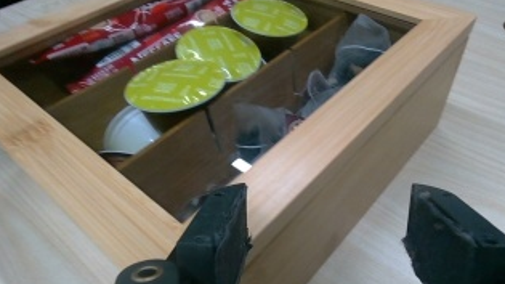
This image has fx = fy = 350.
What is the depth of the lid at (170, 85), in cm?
19.3
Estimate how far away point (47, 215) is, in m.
0.234
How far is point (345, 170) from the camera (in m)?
0.156
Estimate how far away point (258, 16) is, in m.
0.238
